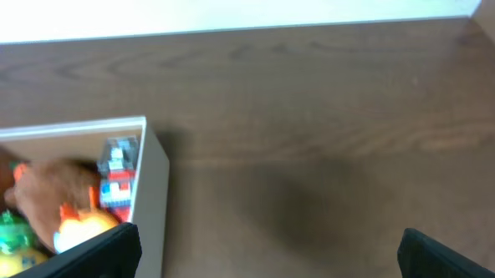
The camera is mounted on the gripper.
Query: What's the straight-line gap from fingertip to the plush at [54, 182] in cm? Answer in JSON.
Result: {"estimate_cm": 29.5}
